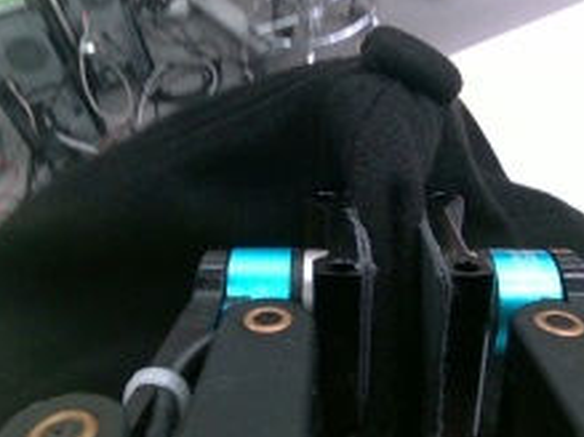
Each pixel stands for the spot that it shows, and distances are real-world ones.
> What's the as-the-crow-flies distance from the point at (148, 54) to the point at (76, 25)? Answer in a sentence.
The distance separating the point at (148, 54) and the point at (76, 25) is roughly 0.19 metres.
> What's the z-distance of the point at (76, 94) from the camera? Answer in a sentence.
From the viewpoint of this photo, the point at (76, 94) is 1.29 metres away.
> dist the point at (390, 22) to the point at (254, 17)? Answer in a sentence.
The point at (390, 22) and the point at (254, 17) are 0.37 metres apart.
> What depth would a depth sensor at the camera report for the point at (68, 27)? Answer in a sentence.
The range from the camera to the point at (68, 27) is 1.32 metres.
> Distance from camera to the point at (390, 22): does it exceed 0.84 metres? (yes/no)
yes
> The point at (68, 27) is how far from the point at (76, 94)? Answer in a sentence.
The distance from the point at (76, 94) to the point at (68, 27) is 0.16 metres.
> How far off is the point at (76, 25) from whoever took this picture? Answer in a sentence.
The depth of the point at (76, 25) is 1.37 metres.
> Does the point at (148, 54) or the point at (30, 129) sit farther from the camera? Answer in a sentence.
Checking the point at (148, 54) against the point at (30, 129), the farther from the camera turns out to be the point at (148, 54).
